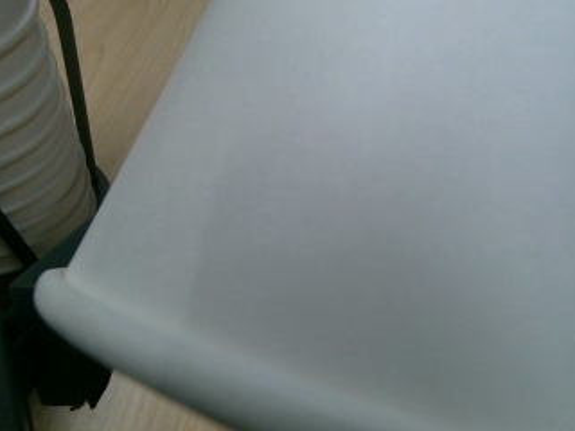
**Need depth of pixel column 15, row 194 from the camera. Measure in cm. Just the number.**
15.8

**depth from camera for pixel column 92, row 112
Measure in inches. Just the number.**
11.5

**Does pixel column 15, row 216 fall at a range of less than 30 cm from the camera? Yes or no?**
yes

